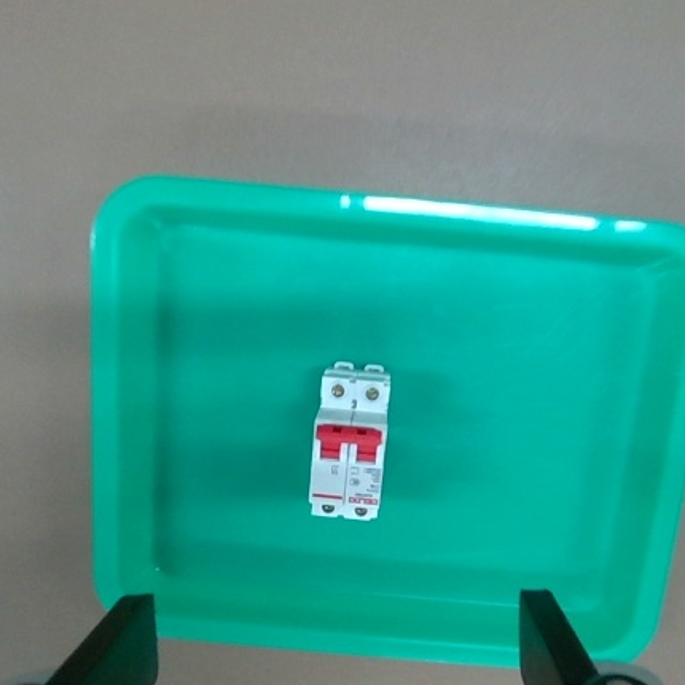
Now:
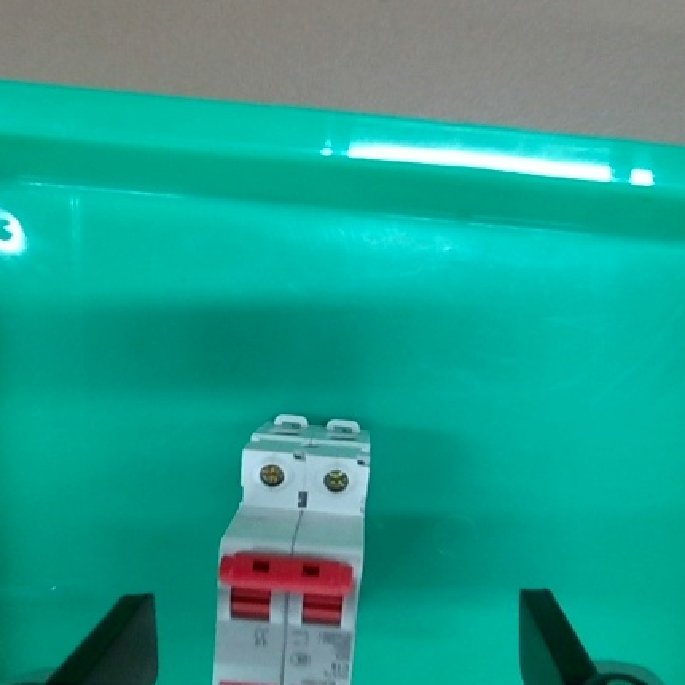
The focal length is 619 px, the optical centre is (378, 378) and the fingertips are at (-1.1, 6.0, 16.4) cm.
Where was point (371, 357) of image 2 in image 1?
[391, 328]
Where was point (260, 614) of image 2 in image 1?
[335, 456]
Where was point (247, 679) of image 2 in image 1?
[327, 492]
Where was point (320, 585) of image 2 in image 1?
[366, 440]
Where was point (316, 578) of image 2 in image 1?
[364, 436]
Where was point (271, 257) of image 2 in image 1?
[332, 270]
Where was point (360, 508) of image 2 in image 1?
[385, 409]
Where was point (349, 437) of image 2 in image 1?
[378, 373]
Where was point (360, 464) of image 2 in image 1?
[385, 385]
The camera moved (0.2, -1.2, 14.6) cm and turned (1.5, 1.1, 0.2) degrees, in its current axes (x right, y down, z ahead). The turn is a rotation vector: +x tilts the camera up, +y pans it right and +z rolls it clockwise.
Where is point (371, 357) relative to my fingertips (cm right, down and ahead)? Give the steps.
Same point in image 1: (391, 328)
Lens distortion: small, but the parallax is too slight for a reliable depth
Depth ≈ 20.7 cm
Right of the camera = (x − centre x) × depth ÷ focal length = (371 − 378) × 20.7 ÷ 619 = -0.2 cm
Down from the camera = (y − centre y) × depth ÷ focal length = (357 − 378) × 20.7 ÷ 619 = -0.7 cm
Offset = (right, down, depth) − fingertips = (-0.2, -0.7, 20.7) − (-1.1, 6.0, 16.4) = (0.9, -6.7, 4.3) cm
Would the fingertips close on that exact spot? no
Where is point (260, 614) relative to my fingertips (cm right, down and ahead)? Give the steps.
Same point in image 1: (335, 456)
Lens distortion: small
With the camera's turn undone = (335, 456) rotated by (-1.5, -1.1, -0.2) degrees = (323, 473)
Parallax in y = 473 − 614 = -141 px
Pixels from centre = 473 − 378 = 95 px
Depth = (focal length × move down − pixels from centre × move ahead) ÷ parallax = (619 × (-1.2) − 95 × 14.6) ÷ (-141) = (-742.8 − 1387) ÷ (-141) = -2129.8 ÷ (-141) = 15.1 cm
Right of the camera = (x − centre x) × depth ÷ focal length = (260 − 378) × 15.1 ÷ 619 = -2.9 cm
Down from the camera = (y − centre y) × depth ÷ focal length = (614 − 378) × 15.1 ÷ 619 = 5.8 cm
Offset = (right, down, depth) − fingertips = (-2.9, 5.8, 15.1) − (-1.1, 6.0, 16.4) = (-1.8, -0.2, -1.3) cm
Would the fingertips close on that exact spot? yes
